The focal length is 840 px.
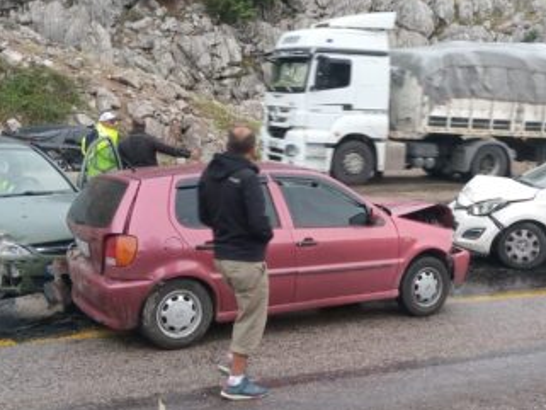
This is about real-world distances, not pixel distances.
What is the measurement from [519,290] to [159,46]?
32.4 metres

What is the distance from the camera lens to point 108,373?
249 inches

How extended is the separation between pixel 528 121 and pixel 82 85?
13.6 metres

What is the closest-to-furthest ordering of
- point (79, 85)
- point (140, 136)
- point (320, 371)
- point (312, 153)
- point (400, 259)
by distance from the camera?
point (320, 371)
point (400, 259)
point (140, 136)
point (312, 153)
point (79, 85)

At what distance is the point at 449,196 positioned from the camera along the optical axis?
17293mm

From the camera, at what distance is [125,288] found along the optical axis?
6613 mm

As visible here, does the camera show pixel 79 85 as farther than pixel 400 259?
Yes

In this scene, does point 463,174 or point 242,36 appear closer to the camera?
point 463,174

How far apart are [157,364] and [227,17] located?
3724cm

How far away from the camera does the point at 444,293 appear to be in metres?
8.09

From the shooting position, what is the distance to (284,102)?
18527 millimetres

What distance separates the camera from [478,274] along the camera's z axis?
32.5ft

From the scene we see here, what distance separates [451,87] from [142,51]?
898 inches

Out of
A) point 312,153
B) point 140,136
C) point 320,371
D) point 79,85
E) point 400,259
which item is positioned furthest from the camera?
point 79,85

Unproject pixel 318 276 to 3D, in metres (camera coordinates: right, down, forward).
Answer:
(0.41, 0.63, 7.36)

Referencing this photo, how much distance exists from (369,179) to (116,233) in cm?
1350

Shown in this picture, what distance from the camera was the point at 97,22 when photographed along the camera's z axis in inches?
1540

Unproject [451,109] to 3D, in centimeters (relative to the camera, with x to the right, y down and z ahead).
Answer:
(419, -224, 1939)

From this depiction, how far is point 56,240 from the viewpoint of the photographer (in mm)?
7737

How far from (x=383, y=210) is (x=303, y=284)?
1.27m

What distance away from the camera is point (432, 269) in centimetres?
803

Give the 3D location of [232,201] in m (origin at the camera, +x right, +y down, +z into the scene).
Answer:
(-0.27, -0.02, 5.60)

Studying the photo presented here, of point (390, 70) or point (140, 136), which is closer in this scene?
point (140, 136)
